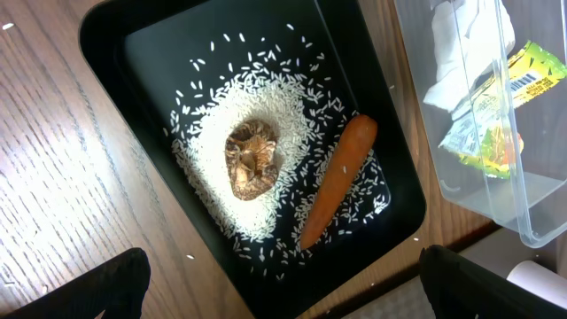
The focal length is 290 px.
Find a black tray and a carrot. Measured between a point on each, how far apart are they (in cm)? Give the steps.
Black tray: at (151, 80), depth ≈ 21.6 cm
Carrot: at (337, 177), depth ≈ 25.5 cm
Difference in the image plane ≈ 16.5 cm
Depth difference = 25.5 − 21.6 = 3.9 cm
Total distance = √(difference in the image plane² + depth difference²) = √(16.5² + 3.9²) = 17.0 cm
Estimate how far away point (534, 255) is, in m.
0.409
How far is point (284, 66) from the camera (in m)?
0.245
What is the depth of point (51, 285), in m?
0.224
